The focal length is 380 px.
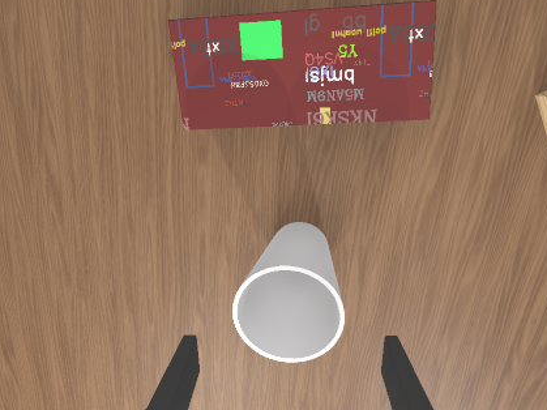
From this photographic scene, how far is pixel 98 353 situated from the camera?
0.417 m

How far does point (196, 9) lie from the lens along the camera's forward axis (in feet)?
0.969

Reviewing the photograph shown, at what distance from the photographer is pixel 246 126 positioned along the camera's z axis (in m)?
0.288

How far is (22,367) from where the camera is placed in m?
0.439

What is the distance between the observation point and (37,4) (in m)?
0.312

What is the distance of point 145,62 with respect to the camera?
31.3cm

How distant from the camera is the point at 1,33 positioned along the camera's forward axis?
0.323 metres

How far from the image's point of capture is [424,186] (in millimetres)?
311

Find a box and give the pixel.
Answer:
[306,65]

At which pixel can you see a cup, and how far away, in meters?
(291, 298), 0.315 meters
